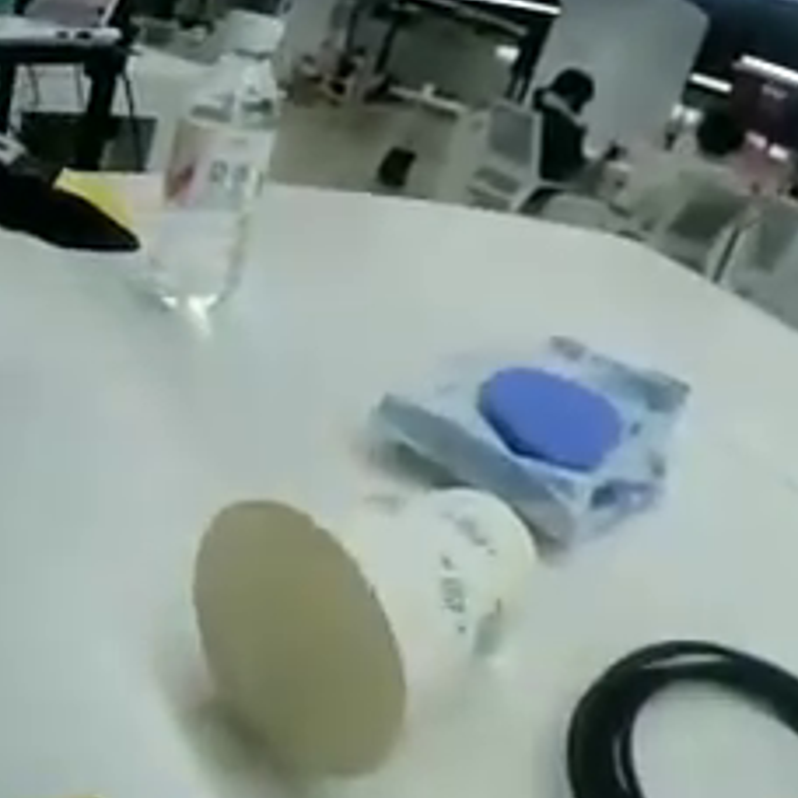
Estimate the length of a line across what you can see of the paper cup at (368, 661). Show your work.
Physical span ≈ 6.2 cm
Opposite edges: (360, 510), (374, 765)
Apparent span = √((374 - 360)² + (765 - 510)²) = 255 px
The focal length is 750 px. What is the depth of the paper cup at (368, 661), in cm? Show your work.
Distance = focal length · physical span / apparent span = 750 · 6.2 / 255 = 18.2 cm
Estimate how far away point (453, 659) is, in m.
0.179
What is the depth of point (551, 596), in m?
0.292
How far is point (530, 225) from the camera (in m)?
0.984
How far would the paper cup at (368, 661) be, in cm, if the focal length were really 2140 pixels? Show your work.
Distance = focal length · physical span / apparent span = 2140 · 6.2 / 255 = 52.0 cm
